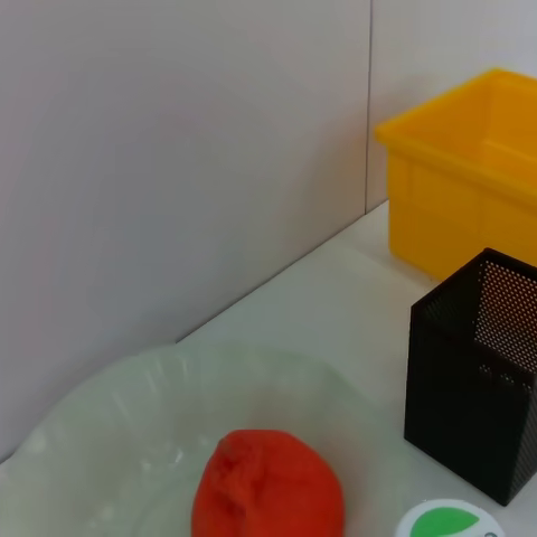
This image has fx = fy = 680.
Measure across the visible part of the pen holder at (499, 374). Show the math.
Real size ≈ 12.6 cm
Edge pixels: (448, 467), (533, 268)
Apparent size = √((533 - 448)² + (467 - 268)²) = 216 px
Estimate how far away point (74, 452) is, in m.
0.401
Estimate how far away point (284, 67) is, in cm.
47.7
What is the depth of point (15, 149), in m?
0.364
